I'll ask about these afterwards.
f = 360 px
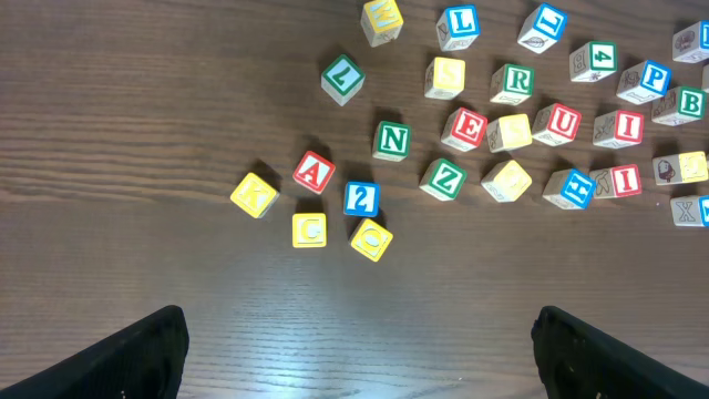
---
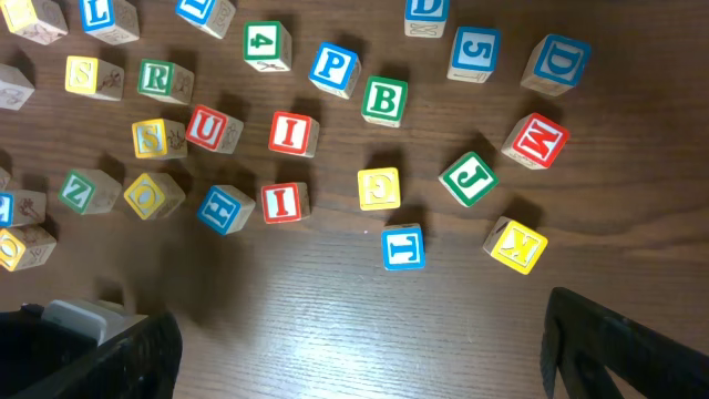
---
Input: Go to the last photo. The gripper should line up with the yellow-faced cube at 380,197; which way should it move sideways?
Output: Right
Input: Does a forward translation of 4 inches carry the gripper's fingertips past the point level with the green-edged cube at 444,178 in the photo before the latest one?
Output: No
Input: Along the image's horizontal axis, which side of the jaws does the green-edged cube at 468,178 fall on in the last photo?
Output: Right
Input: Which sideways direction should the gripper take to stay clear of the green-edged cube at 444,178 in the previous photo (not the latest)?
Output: Left
